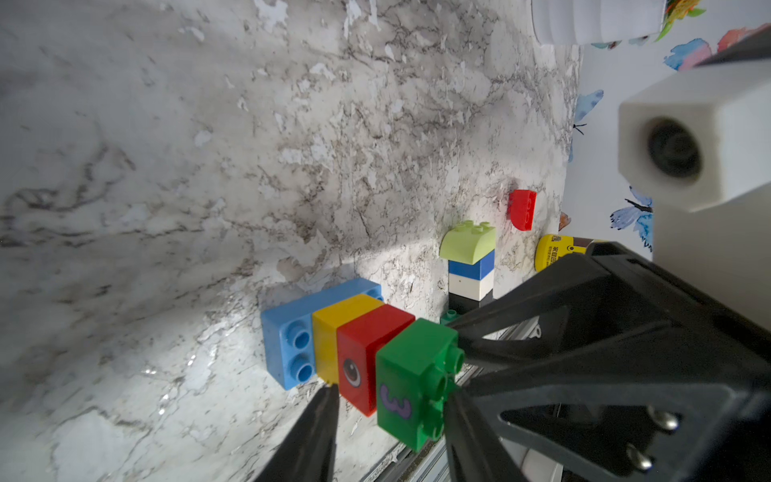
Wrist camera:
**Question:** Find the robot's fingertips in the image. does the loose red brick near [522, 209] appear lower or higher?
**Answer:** higher

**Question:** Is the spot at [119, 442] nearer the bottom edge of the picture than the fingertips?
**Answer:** yes

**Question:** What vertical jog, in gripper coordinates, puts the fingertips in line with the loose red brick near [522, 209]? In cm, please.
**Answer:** 2.7 centimeters down

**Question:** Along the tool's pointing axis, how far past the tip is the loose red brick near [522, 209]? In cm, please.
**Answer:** about 26.1 centimeters

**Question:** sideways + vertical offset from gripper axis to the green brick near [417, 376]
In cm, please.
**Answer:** 0.9 centimeters to the right, 1.1 centimeters up

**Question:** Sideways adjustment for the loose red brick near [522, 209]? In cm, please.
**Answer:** 16.8 centimeters to the right

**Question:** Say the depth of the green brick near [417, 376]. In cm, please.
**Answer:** about 9.0 centimeters

